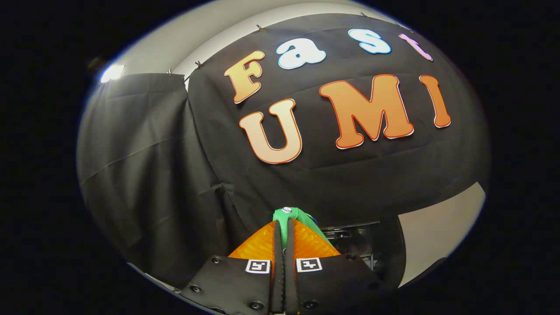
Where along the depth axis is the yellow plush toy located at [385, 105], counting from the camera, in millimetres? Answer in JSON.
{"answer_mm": null}
Where in the image do you see a black cloth wall, and how far from the camera (in millimetres)? Answer in JSON.
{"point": [166, 175], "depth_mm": 555}
Estimate the distance from the camera to the spot at [192, 211]. (in millimetres) Answer in JSON.
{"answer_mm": 611}
